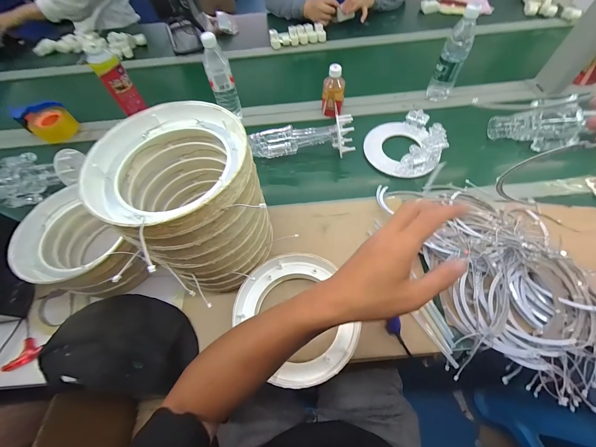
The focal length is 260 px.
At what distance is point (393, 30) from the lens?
3.696ft

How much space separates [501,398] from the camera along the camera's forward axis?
974mm

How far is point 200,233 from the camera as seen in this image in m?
0.337

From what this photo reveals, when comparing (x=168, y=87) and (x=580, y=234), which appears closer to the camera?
(x=580, y=234)

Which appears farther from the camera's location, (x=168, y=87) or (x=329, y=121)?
(x=168, y=87)

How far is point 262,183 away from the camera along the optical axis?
2.472 ft

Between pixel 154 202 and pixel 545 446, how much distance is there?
4.184 ft

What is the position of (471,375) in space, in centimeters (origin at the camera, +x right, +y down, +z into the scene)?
(69.6, 61.0, 104.6)

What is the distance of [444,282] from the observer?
0.233 m

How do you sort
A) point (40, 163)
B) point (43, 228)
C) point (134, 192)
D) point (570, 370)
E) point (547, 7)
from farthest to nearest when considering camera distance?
point (547, 7), point (40, 163), point (43, 228), point (570, 370), point (134, 192)

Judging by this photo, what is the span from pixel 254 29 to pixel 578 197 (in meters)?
1.304

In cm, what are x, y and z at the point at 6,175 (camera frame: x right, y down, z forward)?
(-70.8, -11.7, 63.3)

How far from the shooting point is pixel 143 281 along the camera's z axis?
578 millimetres

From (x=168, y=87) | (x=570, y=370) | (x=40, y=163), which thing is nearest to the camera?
(x=570, y=370)

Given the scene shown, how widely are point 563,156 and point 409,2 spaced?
0.918 meters

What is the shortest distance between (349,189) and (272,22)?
91.7cm

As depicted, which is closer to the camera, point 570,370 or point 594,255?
point 570,370

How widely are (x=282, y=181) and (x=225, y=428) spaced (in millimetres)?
604

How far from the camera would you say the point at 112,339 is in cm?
48.5

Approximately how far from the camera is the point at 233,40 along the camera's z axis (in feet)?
3.619

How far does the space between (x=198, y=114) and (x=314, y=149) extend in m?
0.384

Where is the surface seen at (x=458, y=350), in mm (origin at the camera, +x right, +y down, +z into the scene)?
(281, 222, 455)

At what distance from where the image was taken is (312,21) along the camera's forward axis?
1.013 m
